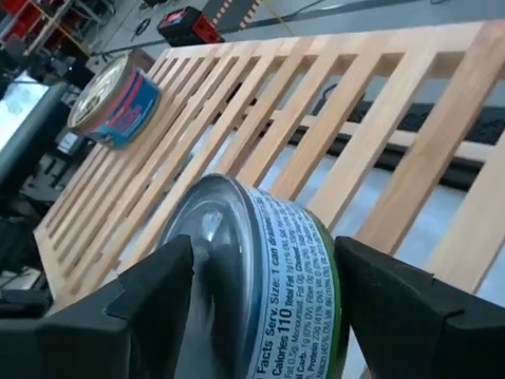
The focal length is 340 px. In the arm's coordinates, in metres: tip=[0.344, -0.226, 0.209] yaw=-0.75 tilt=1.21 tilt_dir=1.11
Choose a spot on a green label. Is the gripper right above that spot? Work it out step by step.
Green label: pixel (286, 284)
Spot straight below the gripper: (266, 248)
Offset right in the picture ≈ 0.011 m
Offset up in the picture ≈ -0.020 m
Picture right, in the arm's axes = (cos(yaw), sin(yaw)) = (cos(-0.75), sin(-0.75)) = (0.732, -0.682)
Picture up, in the arm's axes = (-sin(yaw), cos(yaw)) = (0.682, 0.732)
Move = offset right × picture right + offset up × picture up = 0.011 × (0.732, -0.682) + (-0.020) × (0.682, 0.732) = (-0.006, -0.022) m
Goal = tip + move = (0.344, -0.226) + (-0.006, -0.022) = (0.338, -0.248) m
Distance to move = √((-0.006)² + (-0.022)²) = 0.023 m
Lined up (within 0.02 m)? 0.023 ≥ 0.02, so no
